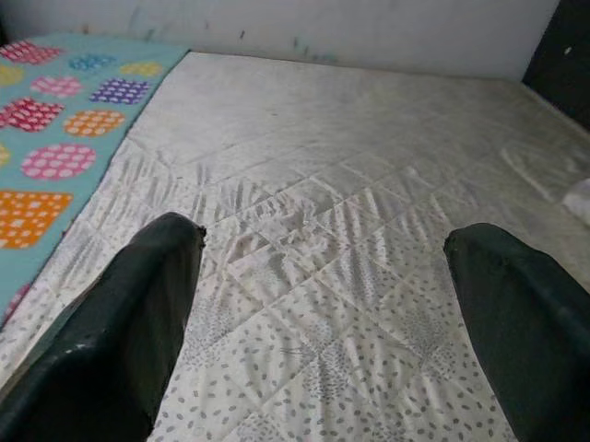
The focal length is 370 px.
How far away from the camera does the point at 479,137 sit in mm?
971

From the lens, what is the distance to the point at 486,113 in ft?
3.573

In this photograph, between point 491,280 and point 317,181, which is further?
point 317,181

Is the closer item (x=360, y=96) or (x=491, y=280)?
(x=491, y=280)

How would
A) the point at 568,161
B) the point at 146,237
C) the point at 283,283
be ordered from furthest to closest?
the point at 568,161 → the point at 283,283 → the point at 146,237

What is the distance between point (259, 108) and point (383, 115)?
12.90 inches

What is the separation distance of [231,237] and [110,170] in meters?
0.290

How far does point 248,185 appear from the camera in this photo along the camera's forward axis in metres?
0.707

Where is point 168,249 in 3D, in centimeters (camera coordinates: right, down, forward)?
(-2.6, 0.7, 7.7)

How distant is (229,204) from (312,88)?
58.5 cm

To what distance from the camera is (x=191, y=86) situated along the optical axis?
1.015m

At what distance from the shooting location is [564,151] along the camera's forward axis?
0.963 metres

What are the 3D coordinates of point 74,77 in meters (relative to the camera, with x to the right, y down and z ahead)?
(-0.572, -0.357, 0.963)

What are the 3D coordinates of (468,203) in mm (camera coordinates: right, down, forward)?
(337, -27, 743)

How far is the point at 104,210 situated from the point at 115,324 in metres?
0.628

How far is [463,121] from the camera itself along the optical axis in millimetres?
1034

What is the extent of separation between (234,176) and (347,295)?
328 mm

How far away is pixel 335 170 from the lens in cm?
77.8

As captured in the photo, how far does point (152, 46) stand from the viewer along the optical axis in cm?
119.1

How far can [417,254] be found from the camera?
613mm

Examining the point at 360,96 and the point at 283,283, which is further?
the point at 360,96

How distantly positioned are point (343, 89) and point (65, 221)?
822mm

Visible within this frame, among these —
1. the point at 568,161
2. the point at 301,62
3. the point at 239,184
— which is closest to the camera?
the point at 239,184
